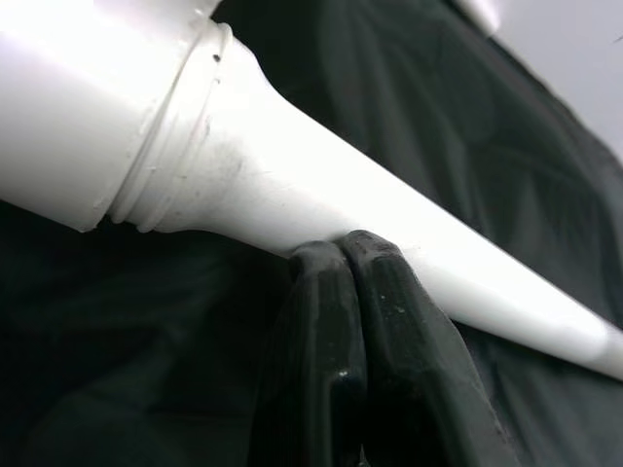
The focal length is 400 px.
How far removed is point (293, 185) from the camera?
8.6 centimetres

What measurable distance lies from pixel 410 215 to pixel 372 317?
1.99 inches

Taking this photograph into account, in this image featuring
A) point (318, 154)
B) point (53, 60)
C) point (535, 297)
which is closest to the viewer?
point (53, 60)

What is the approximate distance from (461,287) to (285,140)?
3.02 inches

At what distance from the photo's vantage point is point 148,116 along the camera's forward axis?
63 mm

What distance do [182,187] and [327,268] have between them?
0.030 metres

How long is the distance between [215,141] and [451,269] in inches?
3.20

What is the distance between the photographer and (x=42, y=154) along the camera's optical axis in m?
0.061

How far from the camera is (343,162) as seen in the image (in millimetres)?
93

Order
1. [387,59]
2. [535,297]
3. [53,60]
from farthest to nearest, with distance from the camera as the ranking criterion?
[387,59]
[535,297]
[53,60]

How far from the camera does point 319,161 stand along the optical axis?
8.9 cm

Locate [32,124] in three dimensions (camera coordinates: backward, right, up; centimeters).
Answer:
(-5.8, -4.1, 1.6)

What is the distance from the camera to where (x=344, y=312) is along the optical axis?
0.200ft

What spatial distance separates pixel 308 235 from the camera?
9.5 centimetres

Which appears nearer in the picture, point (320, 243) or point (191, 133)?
point (191, 133)

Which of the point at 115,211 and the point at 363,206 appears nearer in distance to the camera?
the point at 115,211

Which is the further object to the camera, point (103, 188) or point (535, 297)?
point (535, 297)

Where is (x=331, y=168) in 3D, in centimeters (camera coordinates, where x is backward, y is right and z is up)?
(-9.0, 0.4, 1.5)

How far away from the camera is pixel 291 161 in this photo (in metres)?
0.084

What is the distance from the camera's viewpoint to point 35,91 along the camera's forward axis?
5.7 cm

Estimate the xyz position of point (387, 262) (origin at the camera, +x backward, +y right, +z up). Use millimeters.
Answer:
(-76, 14, -5)

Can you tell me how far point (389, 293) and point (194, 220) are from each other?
4.3 cm
